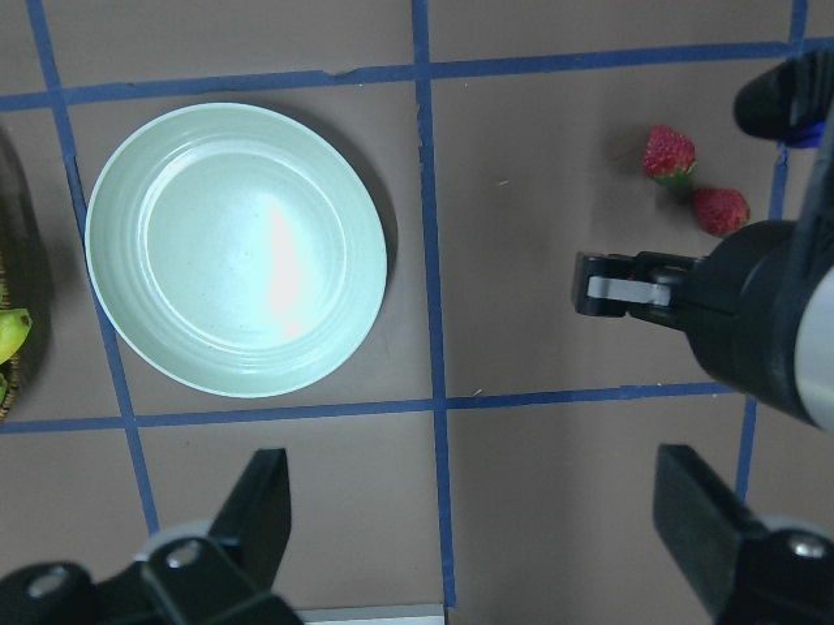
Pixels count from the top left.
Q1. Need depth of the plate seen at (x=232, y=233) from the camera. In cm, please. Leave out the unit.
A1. 41.8

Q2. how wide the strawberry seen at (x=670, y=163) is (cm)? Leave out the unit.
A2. 3.3

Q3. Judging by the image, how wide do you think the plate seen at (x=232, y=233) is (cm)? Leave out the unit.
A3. 19.8

